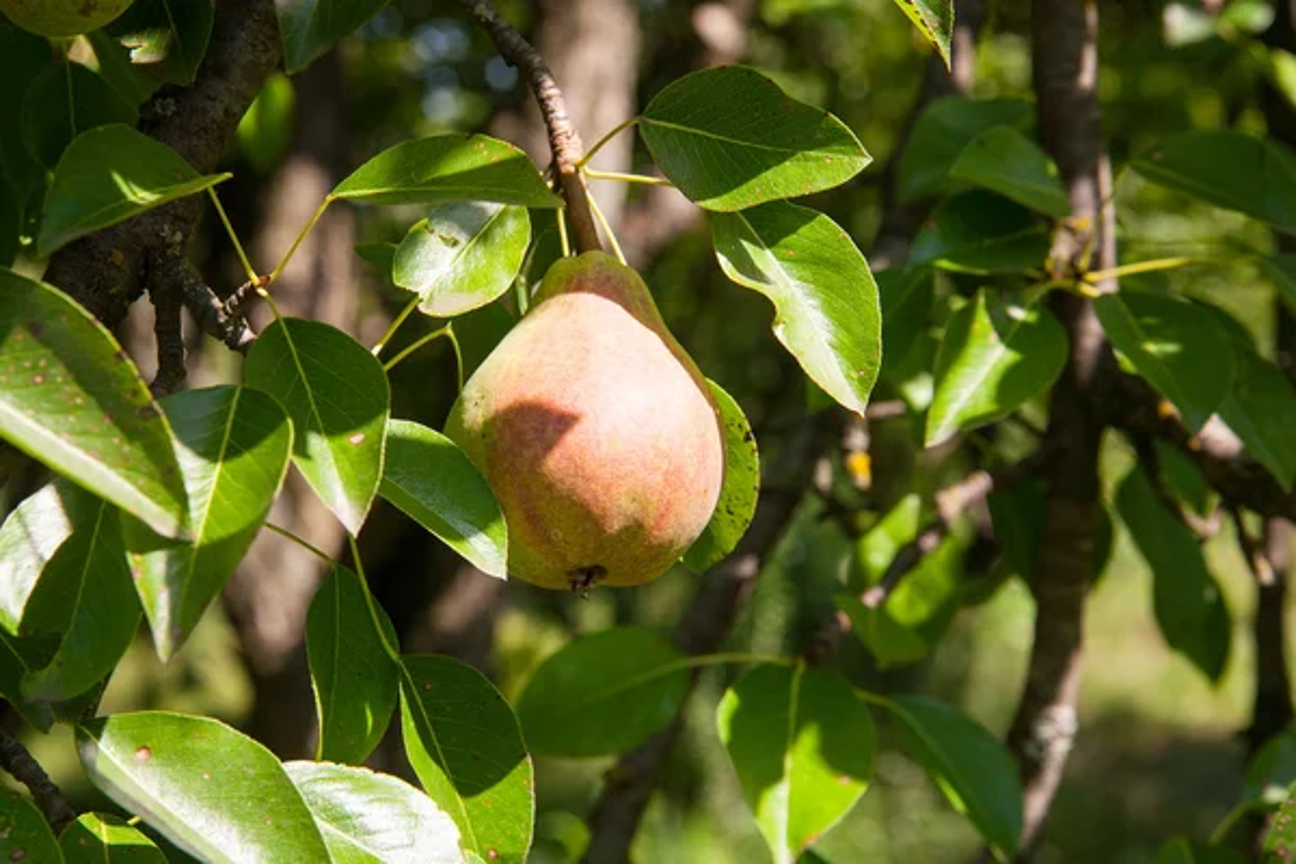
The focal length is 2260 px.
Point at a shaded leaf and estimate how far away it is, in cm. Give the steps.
Location: (217, 502)
Edges: (158, 655), (251, 389)
Size in the image = sqrt((251 - 158)^2 + (655 - 389)^2) = 282 px
Real size ≈ 6.6 cm
Distance = focal length * real size / size in the image = 2260 * 6.6 / 282 = 52.9 cm
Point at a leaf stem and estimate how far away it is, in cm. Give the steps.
Location: (232, 236)
Edges: (208, 186), (253, 281)
Size in the image = sqrt((253 - 208)^2 + (281 - 186)^2) = 105 px
Real size ≈ 2.8 cm
Distance = focal length * real size / size in the image = 2260 * 2.8 / 105 = 60.3 cm
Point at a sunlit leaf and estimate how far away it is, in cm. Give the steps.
Location: (746, 141)
Edges: (640, 119), (867, 163)
Size in the image = sqrt((867 - 640)^2 + (163 - 119)^2) = 231 px
Real size ≈ 6.4 cm
Distance = focal length * real size / size in the image = 2260 * 6.4 / 231 = 62.6 cm
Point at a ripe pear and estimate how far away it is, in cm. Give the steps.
Location: (592, 430)
Edges: (571, 258), (610, 582)
Size in the image = sqrt((610 - 571)^2 + (582 - 258)^2) = 326 px
Real size ≈ 8.9 cm
Distance = focal length * real size / size in the image = 2260 * 8.9 / 326 = 61.7 cm
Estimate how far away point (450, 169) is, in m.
0.600
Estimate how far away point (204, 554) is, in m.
0.522
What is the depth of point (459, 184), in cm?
59.4
